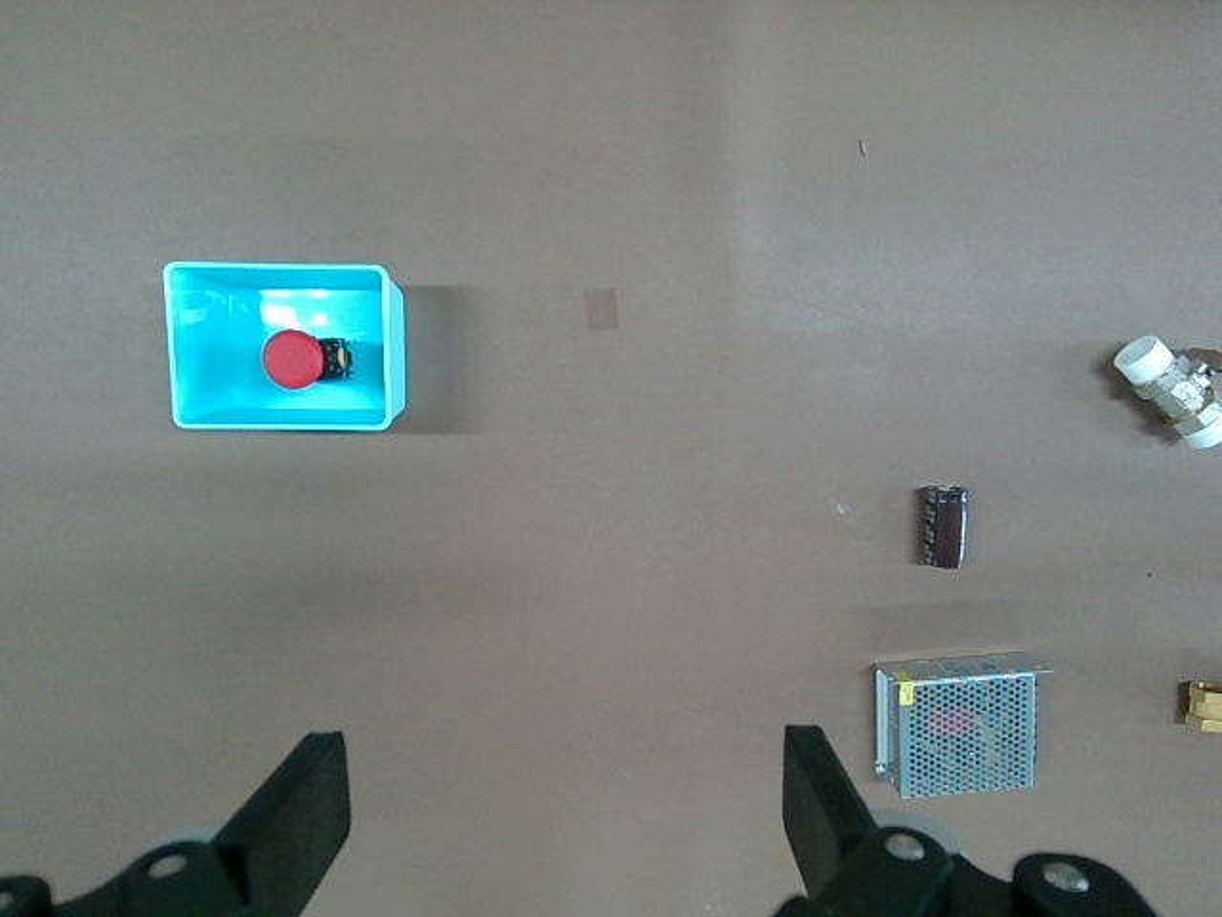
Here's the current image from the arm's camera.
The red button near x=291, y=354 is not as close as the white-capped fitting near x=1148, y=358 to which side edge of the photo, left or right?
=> right
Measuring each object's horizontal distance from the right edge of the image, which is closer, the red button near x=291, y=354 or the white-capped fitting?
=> the white-capped fitting
